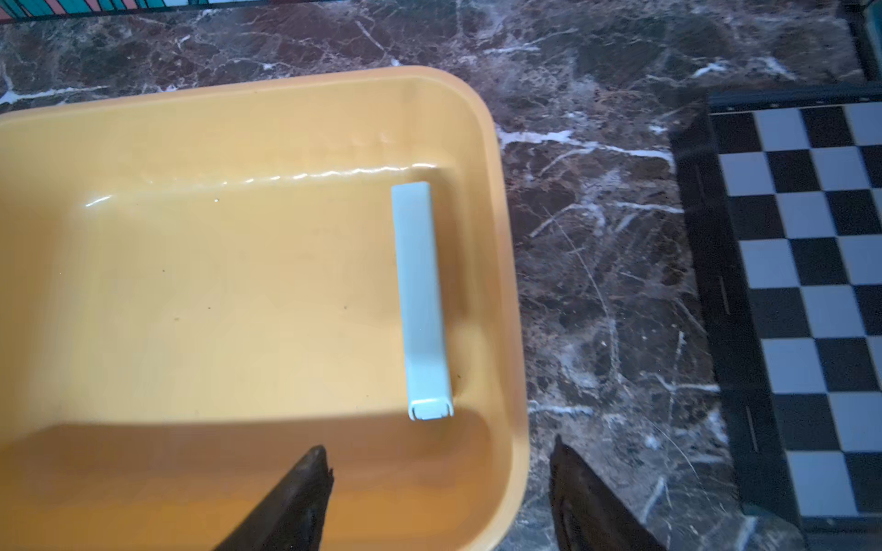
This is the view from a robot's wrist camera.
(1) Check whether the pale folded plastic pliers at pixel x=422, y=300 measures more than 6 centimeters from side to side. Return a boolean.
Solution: false
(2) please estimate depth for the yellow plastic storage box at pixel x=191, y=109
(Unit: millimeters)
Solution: 195
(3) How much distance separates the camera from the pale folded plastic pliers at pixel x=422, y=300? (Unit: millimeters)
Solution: 193
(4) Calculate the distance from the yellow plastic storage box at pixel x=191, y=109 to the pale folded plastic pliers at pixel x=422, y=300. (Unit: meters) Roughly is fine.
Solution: 0.18
